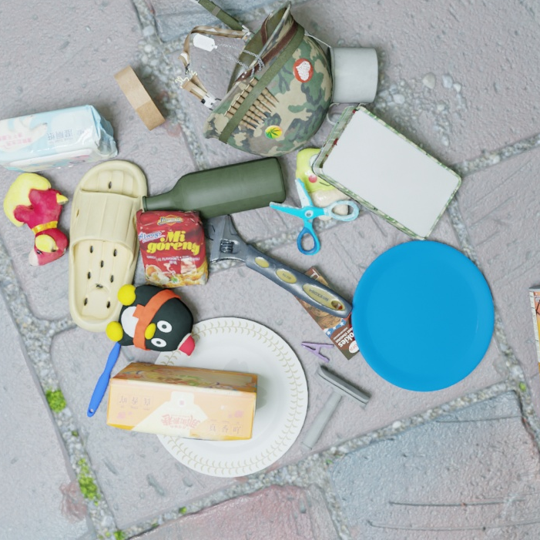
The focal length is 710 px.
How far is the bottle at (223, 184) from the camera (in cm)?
104.0
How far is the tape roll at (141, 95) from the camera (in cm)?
102.7
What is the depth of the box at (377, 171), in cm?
102.8
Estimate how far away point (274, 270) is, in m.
1.034
